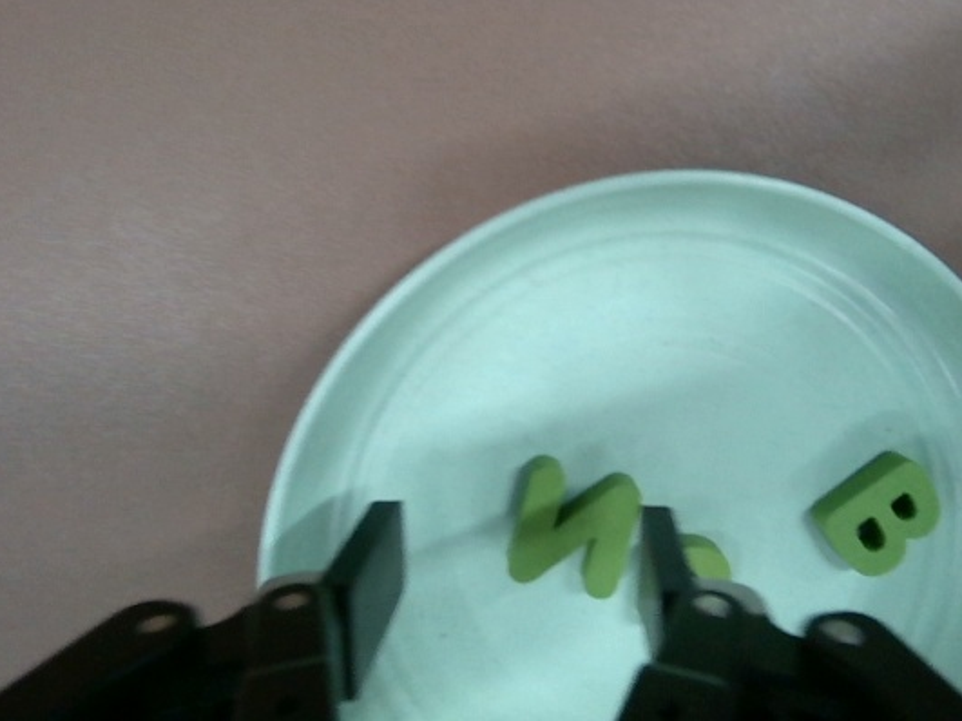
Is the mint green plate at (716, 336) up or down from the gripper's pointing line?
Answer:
The gripper should go up.
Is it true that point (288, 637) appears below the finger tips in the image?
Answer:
Yes.
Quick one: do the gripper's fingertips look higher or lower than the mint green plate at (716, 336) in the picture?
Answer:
In the picture, the gripper's fingertips appear lower than the mint green plate at (716, 336).
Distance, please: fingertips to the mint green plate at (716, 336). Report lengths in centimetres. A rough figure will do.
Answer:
Something like 7 cm.
